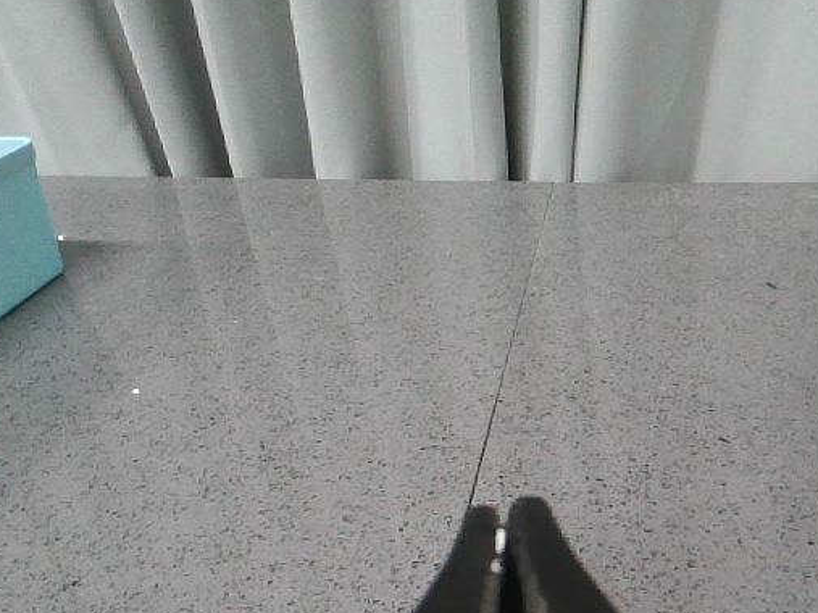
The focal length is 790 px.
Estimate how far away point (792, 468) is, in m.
0.39
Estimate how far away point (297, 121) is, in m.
0.78
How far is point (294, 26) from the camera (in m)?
0.68
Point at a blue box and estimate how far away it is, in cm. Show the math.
Location: (26, 263)
Endpoints: (25, 137), (25, 299)
Apparent size = 299 − 137 = 162 px
True size ≈ 11.2 cm
Depth = focal length × true size ÷ apparent size = 790 × 11.2 ÷ 162 = 54.6 cm
